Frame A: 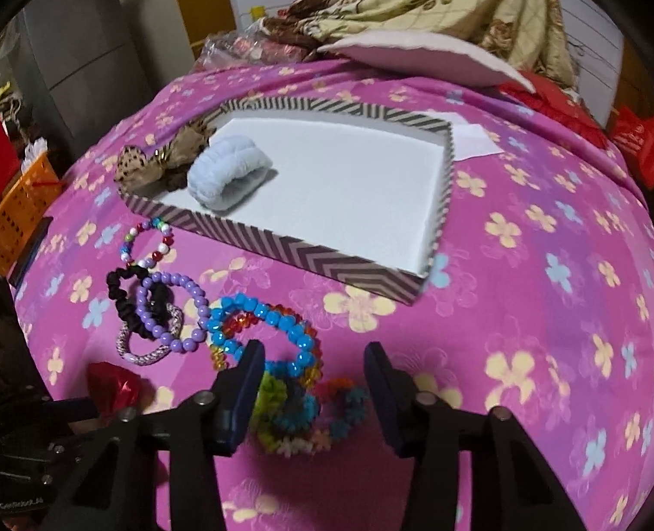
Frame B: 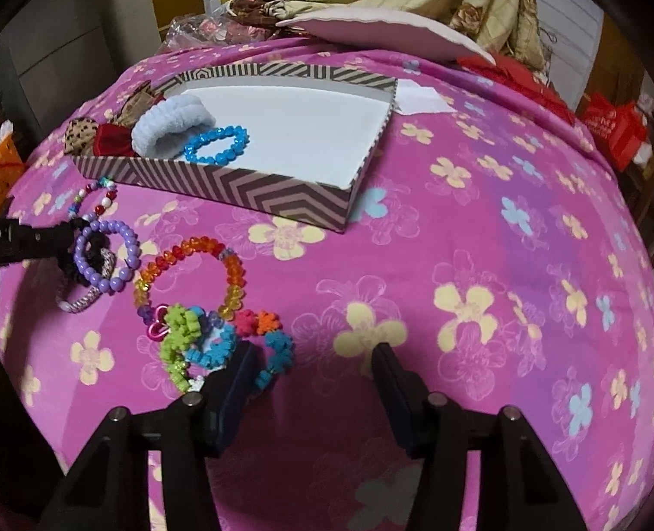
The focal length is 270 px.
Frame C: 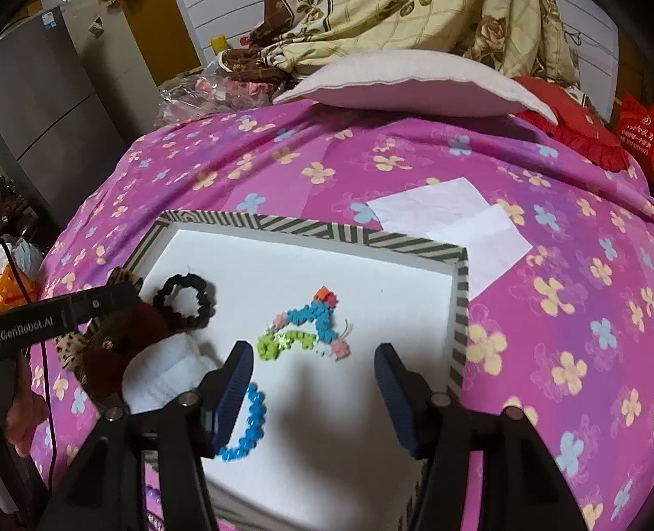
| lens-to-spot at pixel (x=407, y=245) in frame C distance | 19.9 centimeters |
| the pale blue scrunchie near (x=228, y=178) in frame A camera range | 20.6 centimeters |
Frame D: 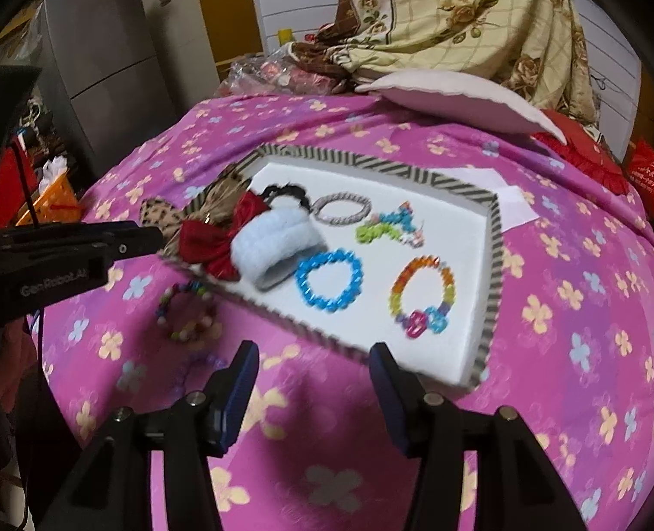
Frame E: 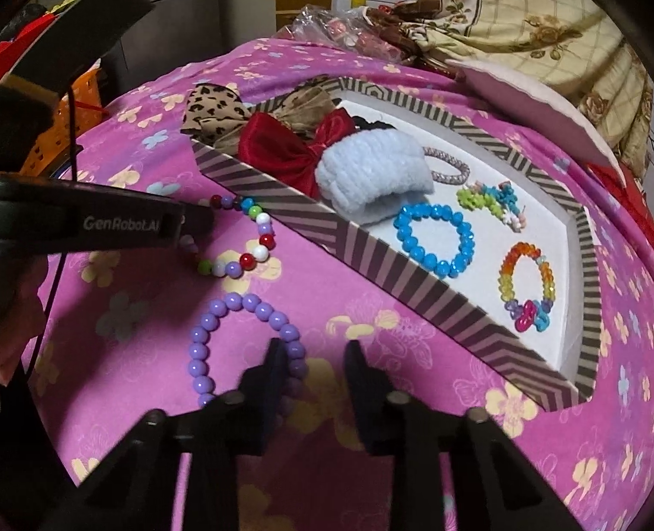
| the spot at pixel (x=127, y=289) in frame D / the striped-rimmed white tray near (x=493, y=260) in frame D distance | 40.1 centimeters |
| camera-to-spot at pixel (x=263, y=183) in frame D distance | 35.3 centimeters |
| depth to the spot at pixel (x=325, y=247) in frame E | 15.8 centimeters |
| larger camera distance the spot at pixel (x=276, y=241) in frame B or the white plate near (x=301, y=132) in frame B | the white plate near (x=301, y=132) in frame B |
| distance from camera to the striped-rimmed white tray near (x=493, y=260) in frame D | 21.1 centimeters |
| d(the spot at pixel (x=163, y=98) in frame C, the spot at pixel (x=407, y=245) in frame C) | 83.7 centimeters |
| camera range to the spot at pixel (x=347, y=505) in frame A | 10.2 centimeters |
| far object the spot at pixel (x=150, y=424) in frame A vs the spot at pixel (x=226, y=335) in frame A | the spot at pixel (x=226, y=335) in frame A |
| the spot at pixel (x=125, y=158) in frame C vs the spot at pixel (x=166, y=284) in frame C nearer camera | the spot at pixel (x=166, y=284) in frame C |
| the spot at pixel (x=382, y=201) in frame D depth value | 30.4 centimeters |
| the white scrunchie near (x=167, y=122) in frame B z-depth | 17.5 centimeters |
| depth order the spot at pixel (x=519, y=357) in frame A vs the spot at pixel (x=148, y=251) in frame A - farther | the spot at pixel (x=148, y=251) in frame A |
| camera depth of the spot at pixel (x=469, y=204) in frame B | 18.9 centimeters |
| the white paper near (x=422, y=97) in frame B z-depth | 29.7 centimeters |
